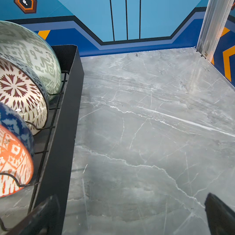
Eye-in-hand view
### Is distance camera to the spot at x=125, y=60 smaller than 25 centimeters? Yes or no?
No

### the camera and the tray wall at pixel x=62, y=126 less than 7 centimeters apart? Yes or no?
No

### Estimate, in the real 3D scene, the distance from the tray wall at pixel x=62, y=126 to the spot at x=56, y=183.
Close to 5.1 centimeters.

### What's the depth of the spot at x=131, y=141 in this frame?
It's roughly 21.4 centimeters from the lens.

